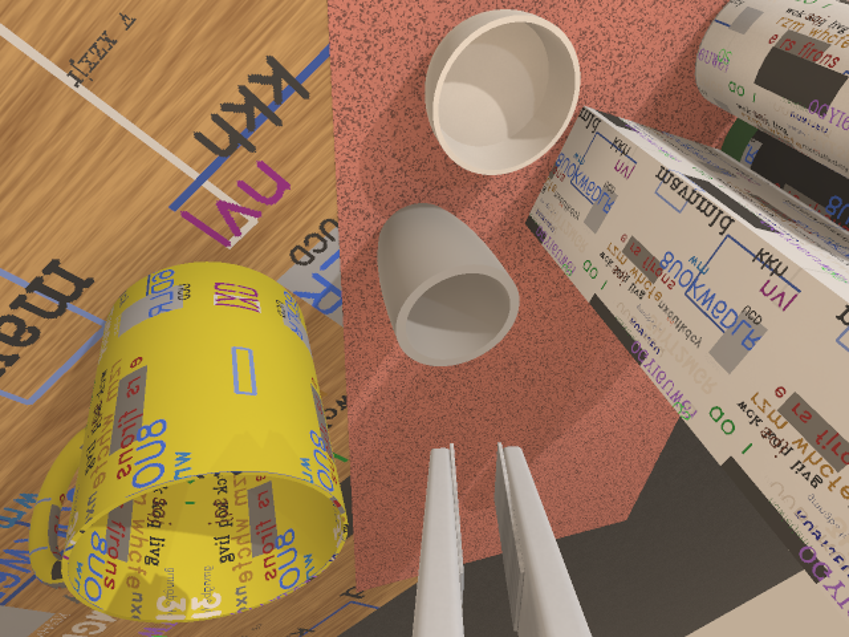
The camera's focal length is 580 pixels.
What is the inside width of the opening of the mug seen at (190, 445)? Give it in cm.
9.0 cm

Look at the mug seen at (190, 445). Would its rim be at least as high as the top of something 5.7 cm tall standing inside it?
Yes

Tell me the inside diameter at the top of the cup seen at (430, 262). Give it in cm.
4.6 cm

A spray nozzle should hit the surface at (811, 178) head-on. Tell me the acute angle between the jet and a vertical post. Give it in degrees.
90°

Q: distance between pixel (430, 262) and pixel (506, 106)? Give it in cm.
7.9 cm

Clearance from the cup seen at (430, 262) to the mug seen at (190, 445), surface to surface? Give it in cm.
4.1 cm

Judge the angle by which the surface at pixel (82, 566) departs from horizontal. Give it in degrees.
90°

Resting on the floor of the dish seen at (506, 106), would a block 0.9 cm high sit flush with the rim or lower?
Yes

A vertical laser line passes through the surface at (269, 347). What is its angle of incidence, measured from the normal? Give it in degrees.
90°

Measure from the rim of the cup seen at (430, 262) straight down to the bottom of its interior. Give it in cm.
5.7 cm

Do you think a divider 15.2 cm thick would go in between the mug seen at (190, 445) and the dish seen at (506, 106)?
No

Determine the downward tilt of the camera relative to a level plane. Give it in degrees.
46°

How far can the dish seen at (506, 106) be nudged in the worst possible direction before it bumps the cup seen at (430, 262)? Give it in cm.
2.3 cm

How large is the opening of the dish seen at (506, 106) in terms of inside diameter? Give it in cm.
5.7 cm

